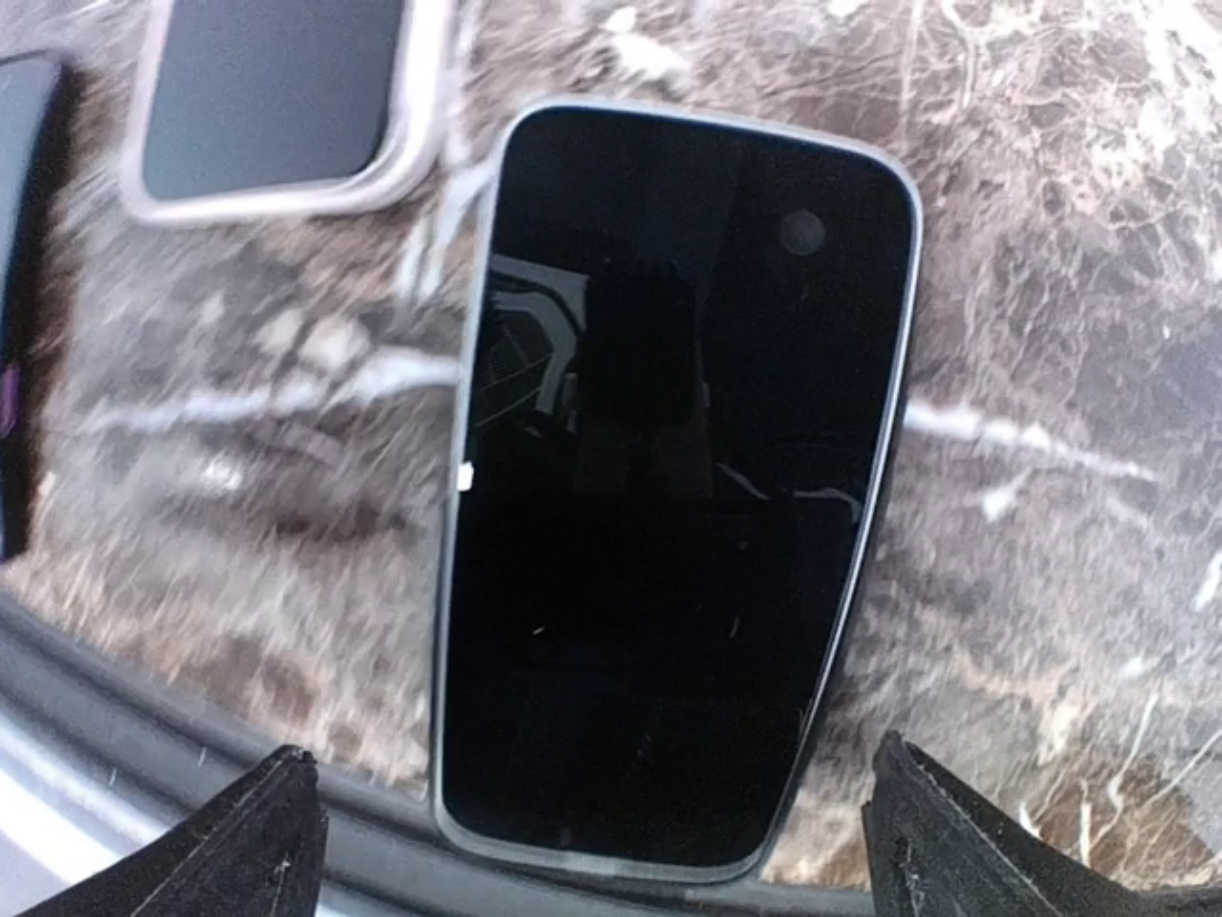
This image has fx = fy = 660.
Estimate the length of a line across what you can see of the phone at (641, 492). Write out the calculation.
True span ≈ 7.9 cm
Opposite edges: (456, 469), (874, 522)
Span in the image = √((874 − 456)² + (522 − 469)²) = 421 px
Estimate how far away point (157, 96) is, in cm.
10.9
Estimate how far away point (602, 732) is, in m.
0.125
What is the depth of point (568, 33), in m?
0.112
